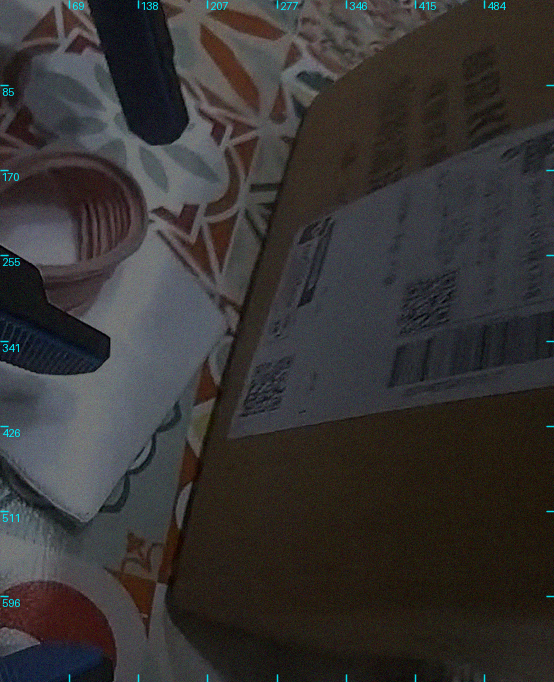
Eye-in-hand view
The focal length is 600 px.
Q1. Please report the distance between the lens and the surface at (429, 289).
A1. 12.4 cm

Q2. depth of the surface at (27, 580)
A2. 11.9 cm

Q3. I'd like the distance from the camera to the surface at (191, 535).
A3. 14.4 cm

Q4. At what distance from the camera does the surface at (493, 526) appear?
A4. 8.3 cm

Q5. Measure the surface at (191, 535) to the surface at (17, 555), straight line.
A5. 4.4 cm

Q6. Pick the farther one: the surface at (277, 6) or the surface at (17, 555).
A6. The surface at (277, 6)

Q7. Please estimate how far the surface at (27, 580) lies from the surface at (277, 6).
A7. 30.1 cm

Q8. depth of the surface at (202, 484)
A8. 15.1 cm

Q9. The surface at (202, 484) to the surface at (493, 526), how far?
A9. 8.7 cm

